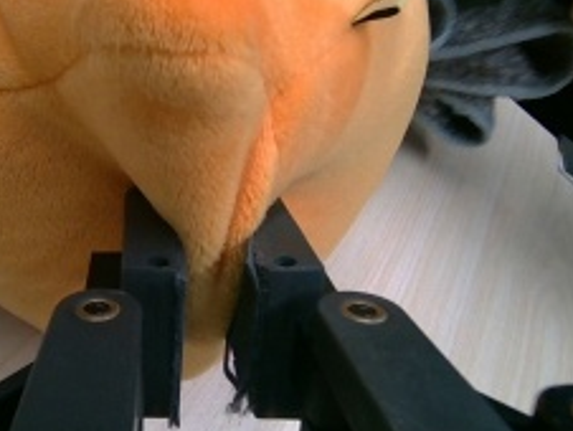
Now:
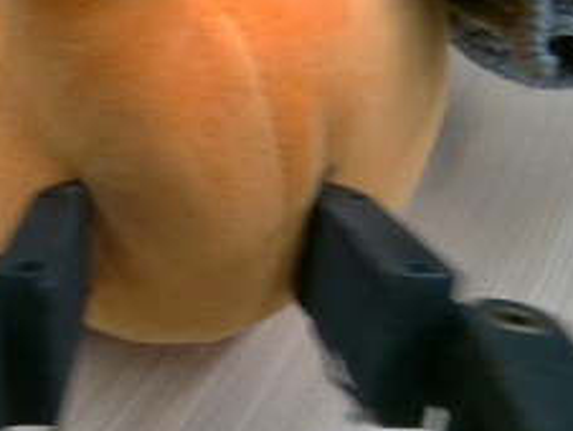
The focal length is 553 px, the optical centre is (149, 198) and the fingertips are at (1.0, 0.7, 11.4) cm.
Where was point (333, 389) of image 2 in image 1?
[226, 382]
